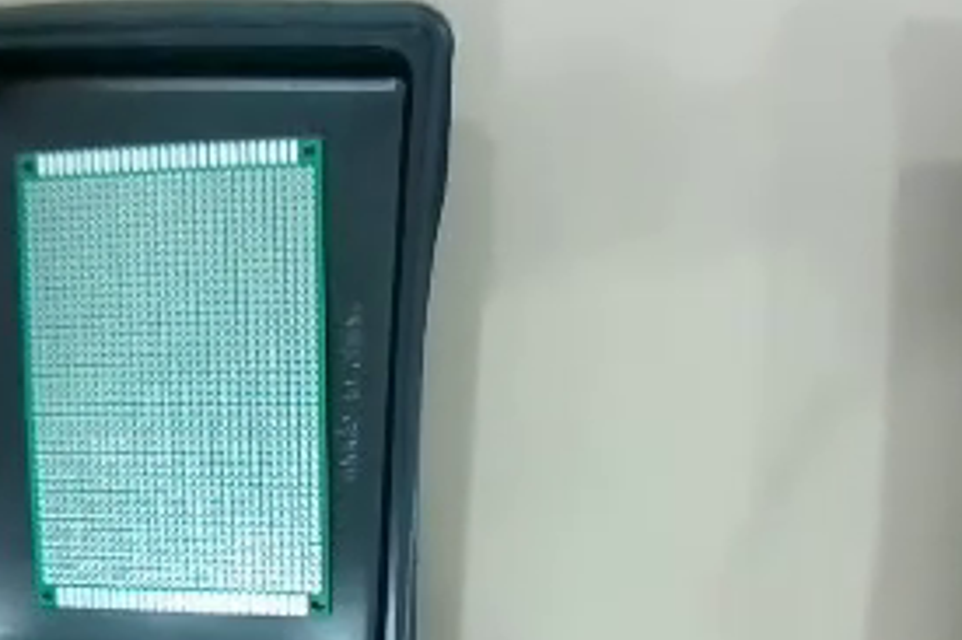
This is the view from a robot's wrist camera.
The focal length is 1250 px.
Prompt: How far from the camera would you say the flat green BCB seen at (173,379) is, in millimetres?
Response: The depth is 312 millimetres.

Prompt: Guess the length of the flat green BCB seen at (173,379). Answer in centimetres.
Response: It's 12 centimetres long.

